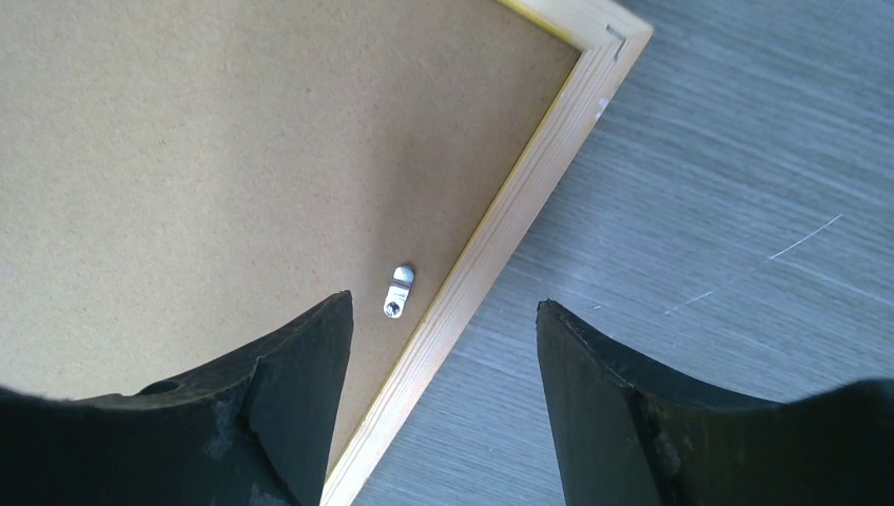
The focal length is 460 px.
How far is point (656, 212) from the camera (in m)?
0.18
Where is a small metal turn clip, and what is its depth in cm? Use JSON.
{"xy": [399, 290], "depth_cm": 19.1}
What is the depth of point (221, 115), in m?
0.17
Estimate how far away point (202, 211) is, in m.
0.19
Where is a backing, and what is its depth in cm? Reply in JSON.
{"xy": [211, 158], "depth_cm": 18.1}
